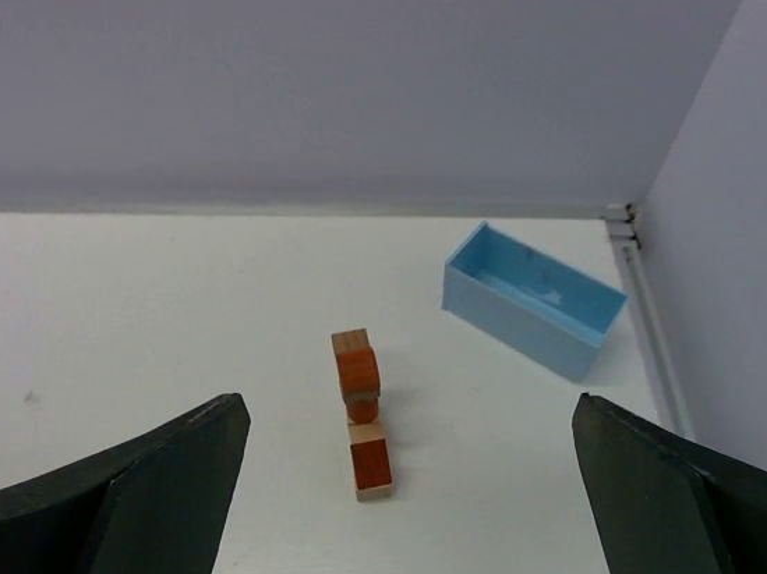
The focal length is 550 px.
straight-line distance the small orange-brown wood block tower at (357,371) to the light blue rectangular plastic box at (518,330): 0.198 metres
closer one (the small orange-brown wood block tower, the light blue rectangular plastic box): the small orange-brown wood block tower
max dimension of the light blue rectangular plastic box: 0.186 metres
the light blue rectangular plastic box width (real): 0.104 metres
